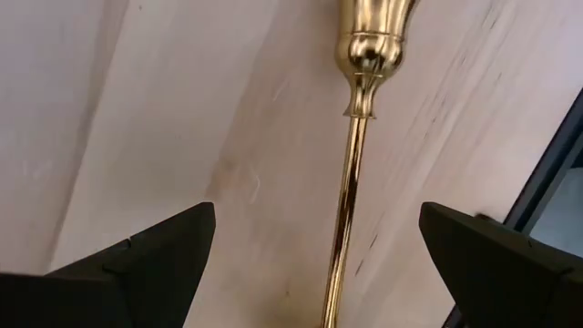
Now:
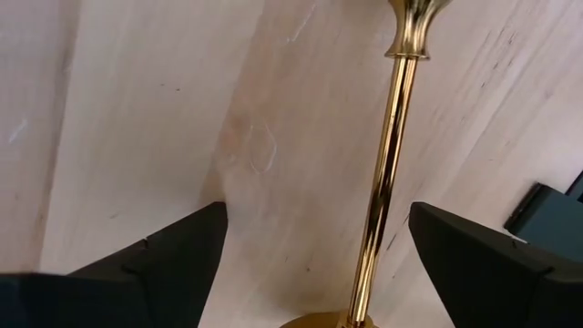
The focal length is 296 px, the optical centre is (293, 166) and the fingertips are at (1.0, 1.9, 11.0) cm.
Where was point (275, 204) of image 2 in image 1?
[256, 233]
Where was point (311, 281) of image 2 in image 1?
[289, 305]
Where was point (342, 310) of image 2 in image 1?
[316, 326]
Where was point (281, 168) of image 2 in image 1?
[262, 202]
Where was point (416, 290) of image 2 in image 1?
[387, 310]
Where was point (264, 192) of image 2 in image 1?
[248, 222]
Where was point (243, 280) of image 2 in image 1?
[228, 300]
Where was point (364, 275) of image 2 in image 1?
[333, 287]
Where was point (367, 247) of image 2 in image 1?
[335, 264]
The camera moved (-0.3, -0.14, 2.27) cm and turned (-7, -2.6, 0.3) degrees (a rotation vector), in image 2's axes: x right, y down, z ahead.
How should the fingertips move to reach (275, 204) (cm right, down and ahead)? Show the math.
Match in image 1: (256, 233)
Lens distortion: small
Corrected for the turn = (256, 233) rotated by (7, 2.6, -0.3) degrees = (270, 196)
Parallax in y = 196 - 204 = -8 px, too small to triangulate
Estimated depth ≈ 11.2 cm
Right of the camera = (x - centre x) * depth / focal length = (275 - 293) * 11.2 / 296 = -0.7 cm
Down from the camera = (y - centre y) * depth / focal length = (204 - 166) * 11.2 / 296 = 1.4 cm
From the fingertips = (right, down, depth) - fingertips = (-0.7, 1.4, 11.2) - (1.0, 1.9, 11.0) = (-1.7, -0.5, 0.2) cm
Is that point where the fingertips would close? yes
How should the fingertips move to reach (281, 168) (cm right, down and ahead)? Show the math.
Match in image 1: (262, 202)
Lens distortion: small
Corrected for the turn = (262, 202) rotated by (7, 2.6, -0.3) degrees = (276, 166)
Parallax in x = 276 - 281 = -5 px, too small to triangulate
Estimated depth ≈ 10.7 cm
Right of the camera = (x - centre x) * depth / focal length = (281 - 293) * 10.7 / 296 = -0.4 cm
Down from the camera = (y - centre y) * depth / focal length = (168 - 166) * 10.7 / 296 = 0.1 cm
From the fingertips = (right, down, depth) - fingertips = (-0.4, 0.1, 10.7) - (1.0, 1.9, 11.0) = (-1.4, -1.8, -0.3) cm
Is that point where the fingertips would close? no
